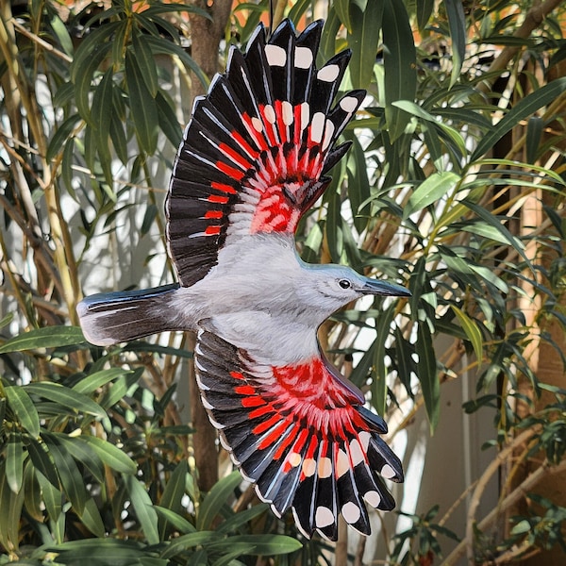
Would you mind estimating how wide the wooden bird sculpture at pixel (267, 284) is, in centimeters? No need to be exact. 20 cm.
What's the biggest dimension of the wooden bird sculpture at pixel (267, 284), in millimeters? 293 mm.
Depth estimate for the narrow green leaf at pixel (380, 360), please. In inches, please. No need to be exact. 34 in.
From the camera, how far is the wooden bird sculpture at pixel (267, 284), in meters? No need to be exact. 0.64 m.
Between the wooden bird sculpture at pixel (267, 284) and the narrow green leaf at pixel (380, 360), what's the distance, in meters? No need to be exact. 0.26 m.
